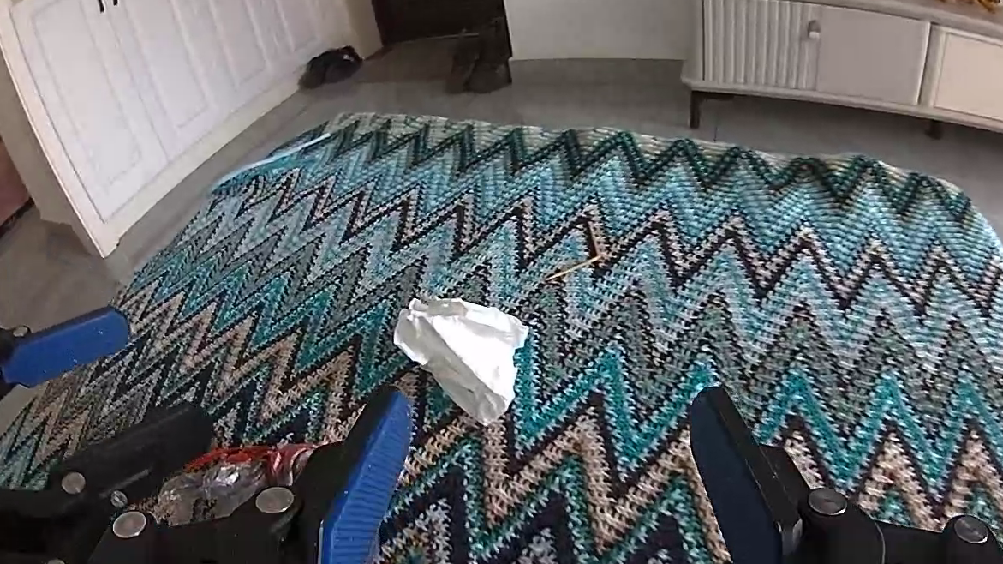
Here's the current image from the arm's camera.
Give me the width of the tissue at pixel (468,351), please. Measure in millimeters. around 51 millimeters
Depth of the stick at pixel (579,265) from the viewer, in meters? around 0.29 meters
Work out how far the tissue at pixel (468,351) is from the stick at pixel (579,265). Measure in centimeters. around 10 centimeters
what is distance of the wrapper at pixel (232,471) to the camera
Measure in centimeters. around 18 centimeters
